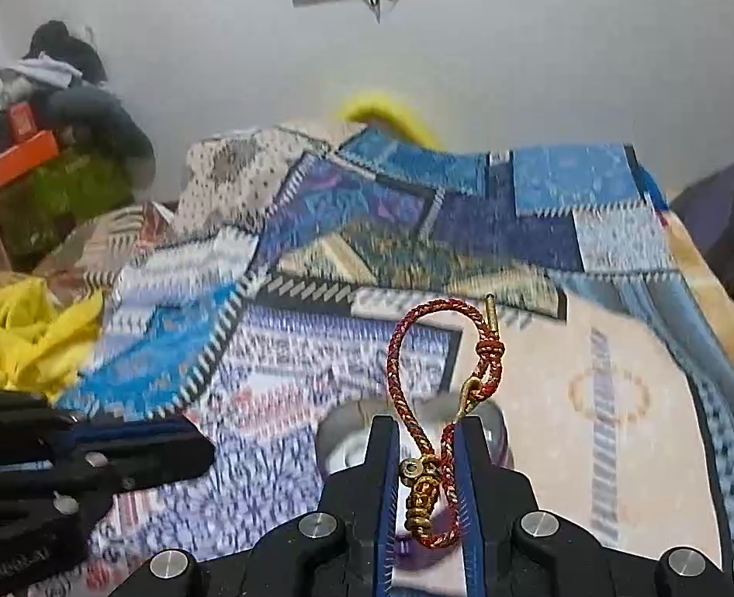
depth to the surface at (x=697, y=331)	15 in
nearer the camera, the surface at (x=501, y=81) or the surface at (x=351, y=307)	the surface at (x=351, y=307)
the surface at (x=322, y=561) camera depth	3 in
the surface at (x=334, y=356) or the surface at (x=395, y=259) nearer camera	the surface at (x=334, y=356)
the surface at (x=451, y=384) distance to camera	12 in
